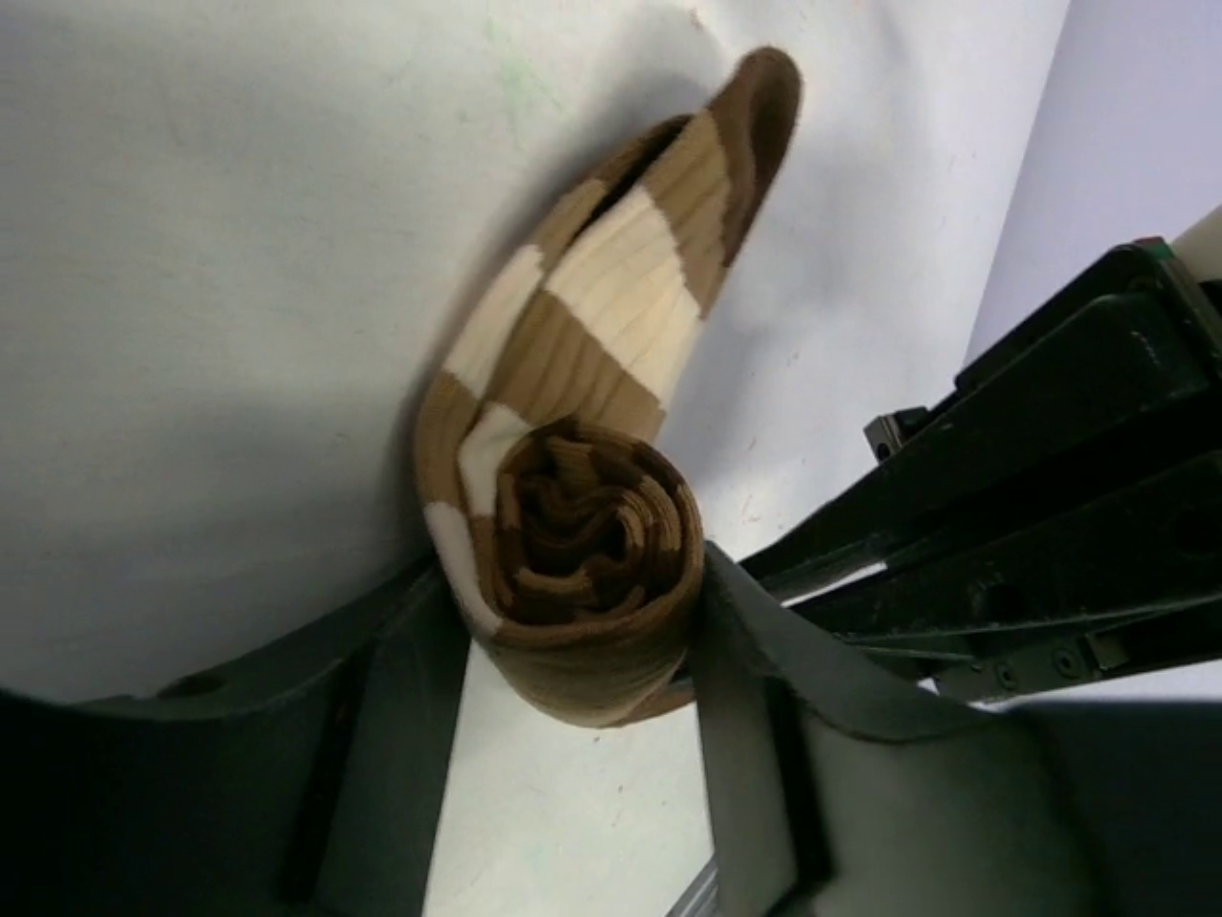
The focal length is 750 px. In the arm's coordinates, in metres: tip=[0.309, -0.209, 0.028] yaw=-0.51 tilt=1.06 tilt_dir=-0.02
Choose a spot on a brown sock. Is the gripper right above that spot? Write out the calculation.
Brown sock: pixel (562, 524)
Spot straight below the gripper: (494, 521)
Error right in the picture ~ -0.010 m, ignoring height (the point only appears right of the landing spot because of the viewpoint)
Error up in the picture ~ 0.012 m
Picture right, in the arm's axes = (cos(yaw), sin(yaw)) = (cos(-0.51), sin(-0.51)) = (0.873, -0.488)
Picture up, in the arm's axes = (-sin(yaw), cos(yaw)) = (0.488, 0.873)
Move = error right * picture right + error up * picture up = -0.010 * (0.873, -0.488) + 0.012 * (0.488, 0.873) = (-0.003, 0.015) m
New position = tip + move = (0.309, -0.209) + (-0.003, 0.015) = (0.306, -0.194) m
Length of the move = sqrt((-0.003)**2 + 0.015**2) = 0.015 m
Lined up (within 0.02 m)? 0.015 < 0.02, so yes
